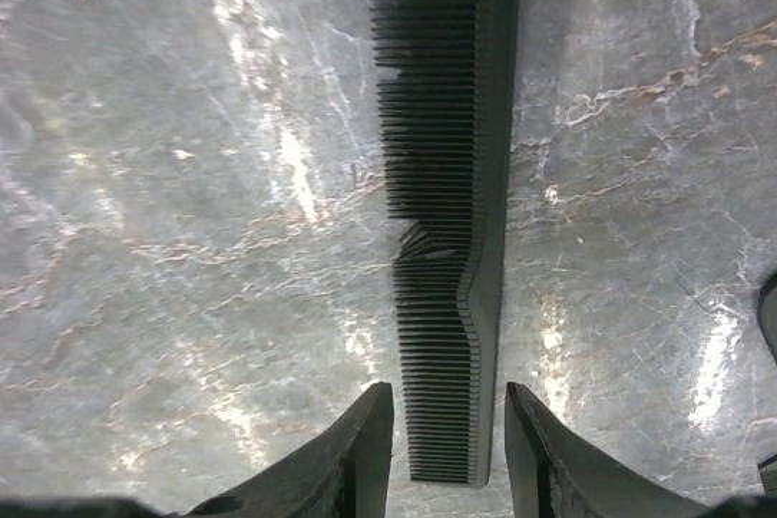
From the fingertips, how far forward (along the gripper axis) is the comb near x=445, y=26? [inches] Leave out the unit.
1.1
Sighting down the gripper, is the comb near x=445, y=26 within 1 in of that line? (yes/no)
no
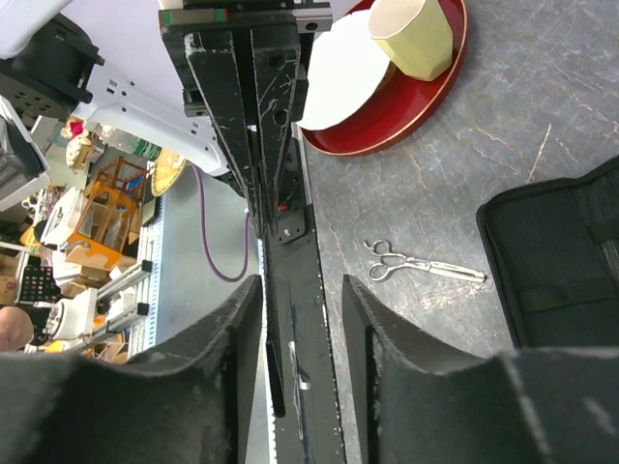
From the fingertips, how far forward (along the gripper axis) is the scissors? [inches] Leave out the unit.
8.0
